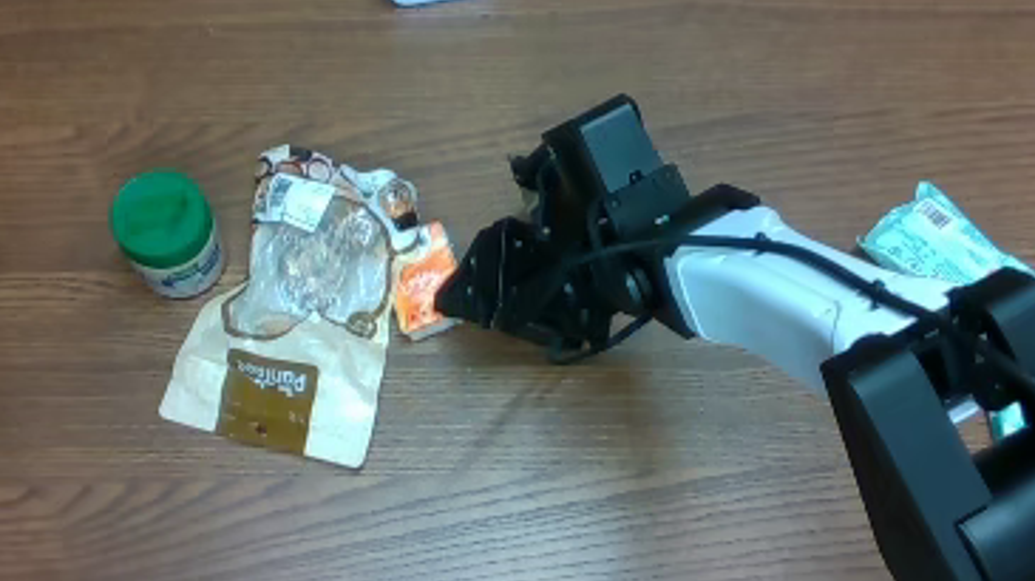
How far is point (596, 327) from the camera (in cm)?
87.5
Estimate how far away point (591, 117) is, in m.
0.75
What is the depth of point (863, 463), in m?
0.52
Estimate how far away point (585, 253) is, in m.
0.80
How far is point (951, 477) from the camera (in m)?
0.49
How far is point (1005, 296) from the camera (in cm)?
50.9
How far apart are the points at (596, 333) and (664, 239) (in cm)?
19.6
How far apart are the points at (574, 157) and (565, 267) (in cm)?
7.9
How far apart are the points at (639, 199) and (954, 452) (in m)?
0.30
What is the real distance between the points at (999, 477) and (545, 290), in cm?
36.7
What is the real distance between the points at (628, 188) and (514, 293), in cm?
12.0
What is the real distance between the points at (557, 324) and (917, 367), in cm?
37.1
